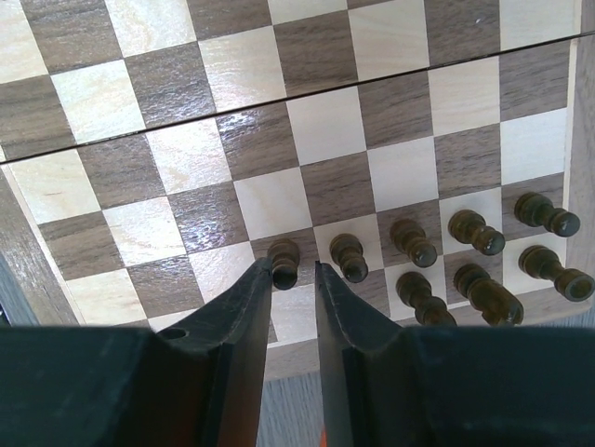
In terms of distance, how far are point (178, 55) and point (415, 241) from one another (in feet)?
0.405

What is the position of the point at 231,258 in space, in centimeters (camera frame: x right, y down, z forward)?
(-3.2, 1.7, 17.5)

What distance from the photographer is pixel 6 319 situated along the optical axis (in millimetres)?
207

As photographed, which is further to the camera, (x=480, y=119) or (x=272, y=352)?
(x=272, y=352)

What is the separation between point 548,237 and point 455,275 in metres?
0.050

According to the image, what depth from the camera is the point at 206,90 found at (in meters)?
0.149

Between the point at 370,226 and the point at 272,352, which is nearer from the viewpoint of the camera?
the point at 370,226

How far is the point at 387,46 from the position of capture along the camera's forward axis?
0.148 meters

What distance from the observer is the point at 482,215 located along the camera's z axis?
175 millimetres

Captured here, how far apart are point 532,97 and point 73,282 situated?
8.96 inches

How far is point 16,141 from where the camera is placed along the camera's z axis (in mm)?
151

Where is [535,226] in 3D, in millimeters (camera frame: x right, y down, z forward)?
(111, 2, 170)

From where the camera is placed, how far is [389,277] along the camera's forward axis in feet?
0.602

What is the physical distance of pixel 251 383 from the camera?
87mm

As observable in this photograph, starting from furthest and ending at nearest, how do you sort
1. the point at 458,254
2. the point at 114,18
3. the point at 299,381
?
the point at 299,381 → the point at 458,254 → the point at 114,18

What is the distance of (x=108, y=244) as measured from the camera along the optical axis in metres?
0.169

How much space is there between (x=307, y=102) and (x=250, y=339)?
0.343 feet
